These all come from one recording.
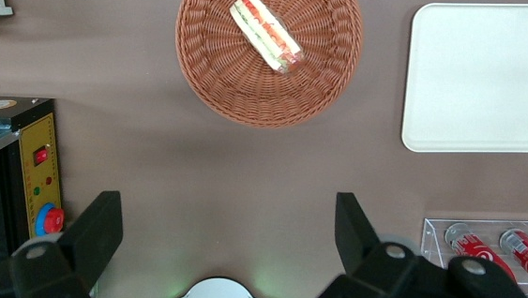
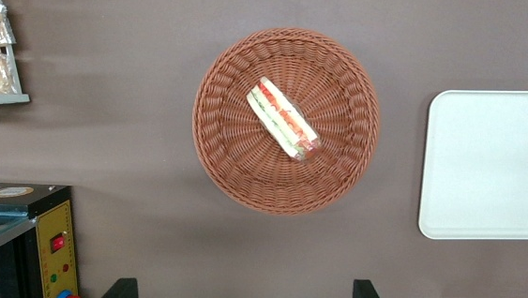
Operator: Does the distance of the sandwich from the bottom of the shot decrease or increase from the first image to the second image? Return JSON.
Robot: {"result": "decrease"}
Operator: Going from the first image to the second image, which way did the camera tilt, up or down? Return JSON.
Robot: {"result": "up"}
